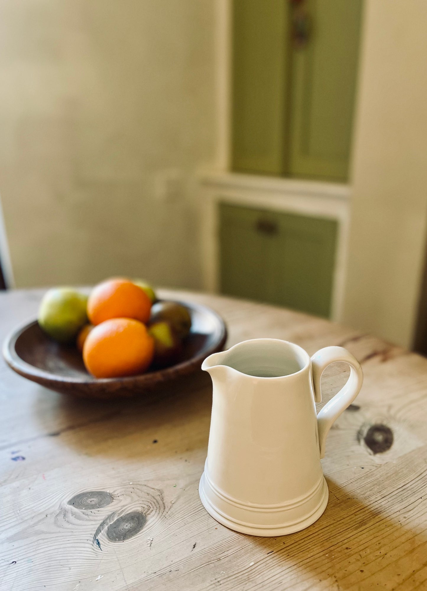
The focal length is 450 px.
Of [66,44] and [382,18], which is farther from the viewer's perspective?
[66,44]

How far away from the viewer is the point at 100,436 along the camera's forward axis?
62 cm

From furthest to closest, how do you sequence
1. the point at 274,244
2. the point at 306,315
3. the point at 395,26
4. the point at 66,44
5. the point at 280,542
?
the point at 274,244 > the point at 66,44 > the point at 395,26 > the point at 306,315 > the point at 280,542

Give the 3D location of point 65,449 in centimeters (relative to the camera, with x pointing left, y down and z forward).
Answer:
(20, 20, 60)

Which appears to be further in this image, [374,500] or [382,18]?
[382,18]

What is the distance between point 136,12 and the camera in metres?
1.86

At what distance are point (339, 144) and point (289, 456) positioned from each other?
1.55 metres

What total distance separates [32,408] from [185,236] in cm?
168

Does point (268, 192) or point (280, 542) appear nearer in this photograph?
point (280, 542)

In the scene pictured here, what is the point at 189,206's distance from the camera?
7.45 ft

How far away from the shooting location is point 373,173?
5.03 ft

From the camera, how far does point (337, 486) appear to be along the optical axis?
20.4 inches

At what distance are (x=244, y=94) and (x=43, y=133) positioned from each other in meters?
0.93

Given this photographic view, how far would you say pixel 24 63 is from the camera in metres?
1.63

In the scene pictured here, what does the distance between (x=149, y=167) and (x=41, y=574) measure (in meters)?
1.85

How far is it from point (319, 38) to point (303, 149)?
0.41 m

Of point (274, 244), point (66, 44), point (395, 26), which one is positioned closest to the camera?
point (395, 26)

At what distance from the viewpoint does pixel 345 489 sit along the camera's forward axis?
0.51 meters

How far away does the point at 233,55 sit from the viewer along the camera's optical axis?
6.90ft

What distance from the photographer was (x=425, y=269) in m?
1.50

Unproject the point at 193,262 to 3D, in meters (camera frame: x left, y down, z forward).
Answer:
(0.11, -0.17, 2.38)

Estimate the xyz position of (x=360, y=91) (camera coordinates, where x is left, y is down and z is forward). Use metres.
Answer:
(-0.49, -0.68, 1.49)

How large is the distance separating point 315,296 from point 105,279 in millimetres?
947
